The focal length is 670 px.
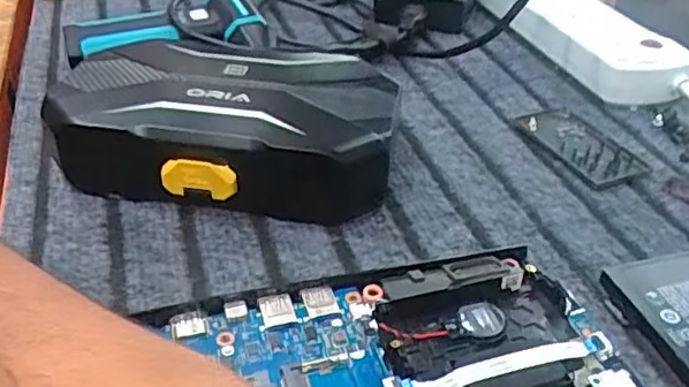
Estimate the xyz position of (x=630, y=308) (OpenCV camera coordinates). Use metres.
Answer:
(0.129, 0.051, 0.300)

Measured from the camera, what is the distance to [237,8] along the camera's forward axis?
487 millimetres

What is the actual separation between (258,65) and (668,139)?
0.847 ft

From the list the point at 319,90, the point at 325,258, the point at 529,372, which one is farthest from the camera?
the point at 319,90

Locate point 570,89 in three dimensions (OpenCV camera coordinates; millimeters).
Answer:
(158, -73, 467)

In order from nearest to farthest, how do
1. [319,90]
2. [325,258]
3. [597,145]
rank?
[325,258]
[319,90]
[597,145]

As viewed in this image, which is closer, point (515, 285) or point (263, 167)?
point (515, 285)

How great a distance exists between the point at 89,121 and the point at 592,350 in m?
0.256

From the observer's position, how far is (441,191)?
373 mm

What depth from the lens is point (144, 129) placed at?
13.13 inches

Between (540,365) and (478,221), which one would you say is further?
(478,221)

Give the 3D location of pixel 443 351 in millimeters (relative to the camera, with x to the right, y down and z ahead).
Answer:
(40, 64, 268)

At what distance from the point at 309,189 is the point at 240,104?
0.186 ft

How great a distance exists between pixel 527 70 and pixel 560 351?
0.276 m

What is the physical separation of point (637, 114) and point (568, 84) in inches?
2.05

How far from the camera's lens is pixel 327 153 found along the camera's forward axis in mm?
331

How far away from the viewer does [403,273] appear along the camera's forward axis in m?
0.290

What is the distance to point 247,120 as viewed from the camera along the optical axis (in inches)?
13.18

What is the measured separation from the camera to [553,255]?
33.0cm

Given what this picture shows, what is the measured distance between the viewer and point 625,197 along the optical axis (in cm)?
37.0

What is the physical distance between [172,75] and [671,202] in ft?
0.932

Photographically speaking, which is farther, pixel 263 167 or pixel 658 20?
pixel 658 20

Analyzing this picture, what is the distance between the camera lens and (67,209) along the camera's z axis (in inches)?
13.76
